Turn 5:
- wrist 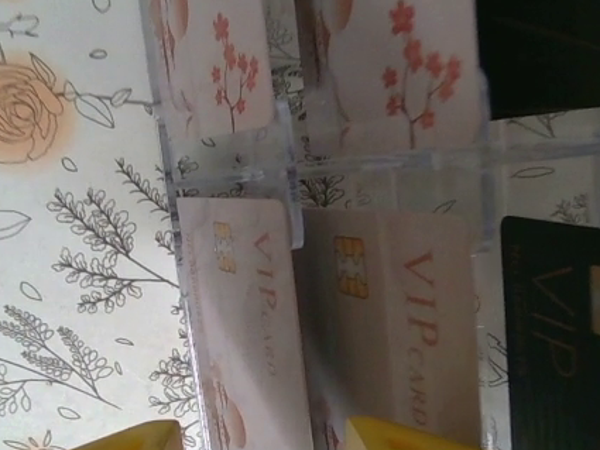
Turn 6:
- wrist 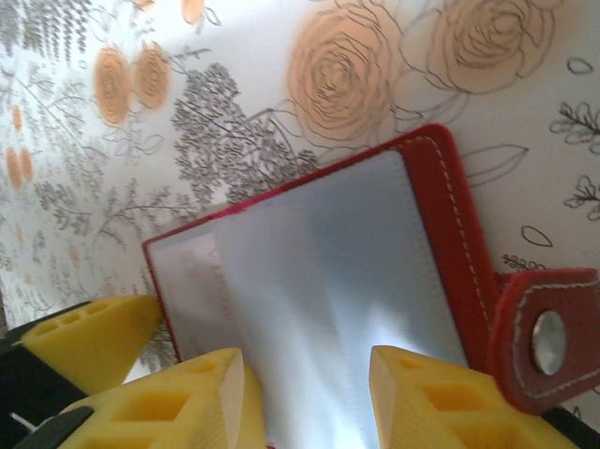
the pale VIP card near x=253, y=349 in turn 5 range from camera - 120 millimetres
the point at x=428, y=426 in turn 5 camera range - 93 millimetres
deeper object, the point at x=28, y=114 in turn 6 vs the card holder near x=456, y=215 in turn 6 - the point at x=28, y=114 in turn 6
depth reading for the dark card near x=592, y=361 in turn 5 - 86 millimetres
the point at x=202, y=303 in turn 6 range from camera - 165 millimetres
